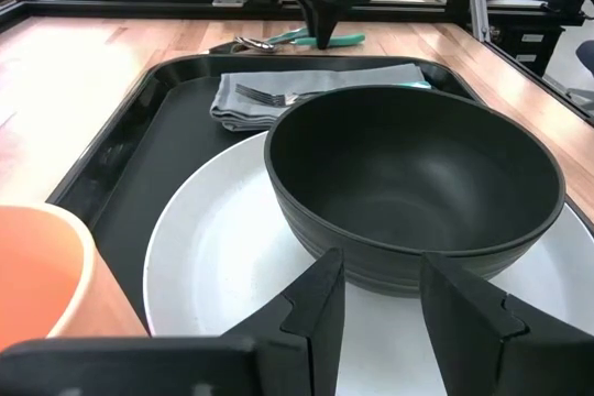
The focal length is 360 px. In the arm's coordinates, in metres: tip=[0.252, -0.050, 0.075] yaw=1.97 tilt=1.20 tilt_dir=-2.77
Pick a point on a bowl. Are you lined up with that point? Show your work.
Bowl: pixel (414, 176)
Going straight down, the gripper lands at: (360, 383)
Gap right in the image ≈ 0.038 m
Gap up in the image ≈ 0.126 m
Image right, in the arm's axes = (cos(yaw), sin(yaw)) = (cos(1.97), sin(1.97)) = (-0.389, 0.921)
Image up, in the arm's axes = (-sin(yaw), cos(yaw)) = (-0.921, -0.389)
Move = gap right × image right + gap up × image up = 0.038 × (-0.389, 0.921) + 0.126 × (-0.921, -0.389) = (-0.131, -0.014) m
Goal = tip + move = (0.252, -0.050) + (-0.131, -0.014) = (0.121, -0.064) m
Distance to move = √((-0.131)² + (-0.014)²) = 0.132 m
Lined up (within 0.02 m)? 0.132 ≥ 0.02, so no
